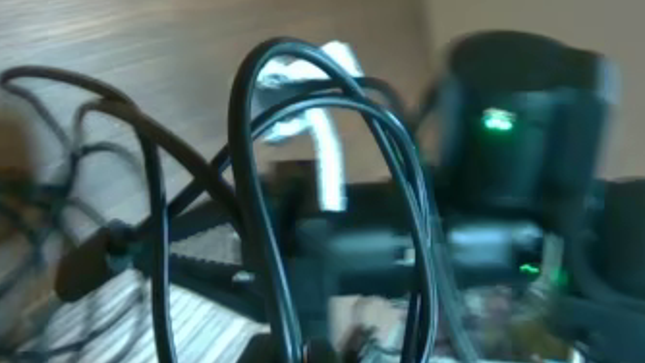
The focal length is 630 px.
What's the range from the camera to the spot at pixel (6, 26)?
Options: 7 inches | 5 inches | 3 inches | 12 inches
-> 12 inches
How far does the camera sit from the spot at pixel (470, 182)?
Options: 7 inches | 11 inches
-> 11 inches
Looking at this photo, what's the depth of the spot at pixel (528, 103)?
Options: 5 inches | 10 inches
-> 10 inches
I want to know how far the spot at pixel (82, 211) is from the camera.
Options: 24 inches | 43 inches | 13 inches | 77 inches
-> 13 inches
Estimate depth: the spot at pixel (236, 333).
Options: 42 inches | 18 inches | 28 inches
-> 18 inches
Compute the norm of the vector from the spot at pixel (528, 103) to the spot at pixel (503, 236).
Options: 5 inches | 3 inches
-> 3 inches
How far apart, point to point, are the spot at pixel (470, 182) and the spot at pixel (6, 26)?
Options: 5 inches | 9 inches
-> 9 inches
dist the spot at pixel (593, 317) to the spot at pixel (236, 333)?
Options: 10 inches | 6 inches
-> 10 inches
